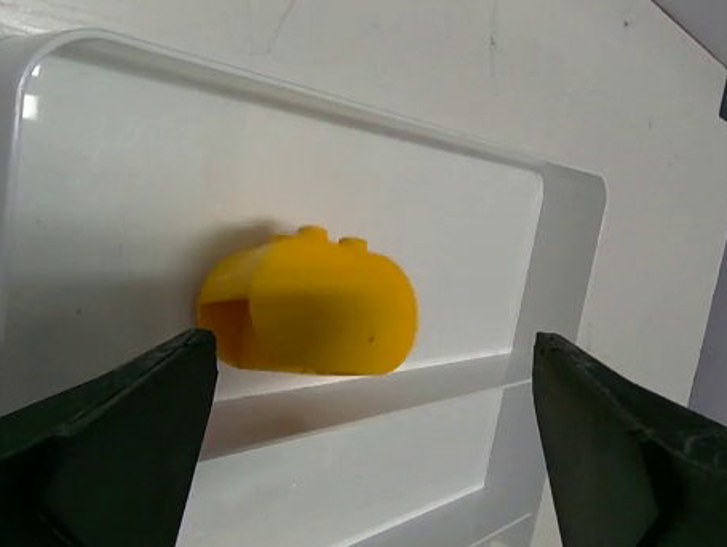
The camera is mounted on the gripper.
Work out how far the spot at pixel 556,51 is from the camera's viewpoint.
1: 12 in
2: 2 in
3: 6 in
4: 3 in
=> 1
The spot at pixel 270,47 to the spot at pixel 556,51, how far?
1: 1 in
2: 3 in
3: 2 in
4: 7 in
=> 4
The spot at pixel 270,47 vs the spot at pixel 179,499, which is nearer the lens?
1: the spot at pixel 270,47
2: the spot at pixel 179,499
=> 2
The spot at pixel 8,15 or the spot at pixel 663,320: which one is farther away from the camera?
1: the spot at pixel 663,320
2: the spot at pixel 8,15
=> 1
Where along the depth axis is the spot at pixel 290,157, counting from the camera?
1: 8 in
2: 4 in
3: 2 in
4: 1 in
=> 1
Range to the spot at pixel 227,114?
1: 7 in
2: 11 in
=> 1
